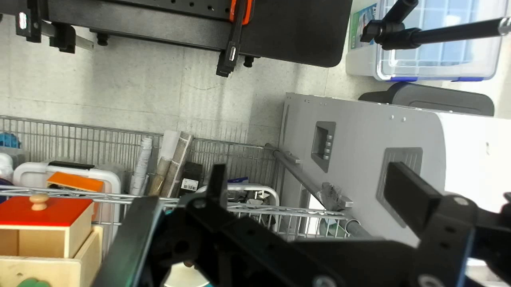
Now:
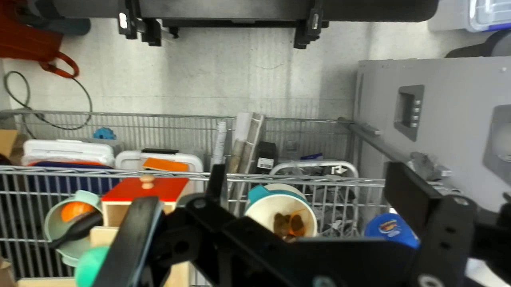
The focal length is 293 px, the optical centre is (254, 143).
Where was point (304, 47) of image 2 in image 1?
[226, 75]
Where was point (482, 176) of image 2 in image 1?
[374, 209]
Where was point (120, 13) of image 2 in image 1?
[21, 12]
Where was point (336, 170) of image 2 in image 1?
[259, 195]
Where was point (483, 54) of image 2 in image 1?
[386, 100]
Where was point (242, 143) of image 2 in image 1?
[167, 162]
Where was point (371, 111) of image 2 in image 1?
[294, 140]
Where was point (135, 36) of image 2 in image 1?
[38, 39]
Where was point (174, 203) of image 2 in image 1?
[66, 227]
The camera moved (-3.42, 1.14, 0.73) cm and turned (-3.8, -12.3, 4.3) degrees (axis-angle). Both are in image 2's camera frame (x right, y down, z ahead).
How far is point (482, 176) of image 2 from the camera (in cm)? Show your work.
Match in image 1: (374, 209)
Lens distortion: small
Without the rotation = (374, 209) rotated by (3.8, 12.3, -4.3) degrees = (458, 183)
Disparity in x = 458 - 482 = -24 px
Pixels from centre = 458 - 254 = 204 px
Depth = (focal length * move right - pixels from centre * move ahead) / disparity = (293 * (-3.42) - 204 * 0.73) / (-24) = (-1002.06 - 148.92) / (-24) = -1150.98 / (-24) = 48.0 cm
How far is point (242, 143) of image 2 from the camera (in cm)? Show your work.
Match in image 1: (167, 162)
Lens distortion: small
Without the rotation = (167, 162) rotated by (3.8, 12.3, -4.3) degrees = (233, 146)
Disparity in x = 233 - 242 = -9 px, too small to triangulate
Depth: about 108.7 cm
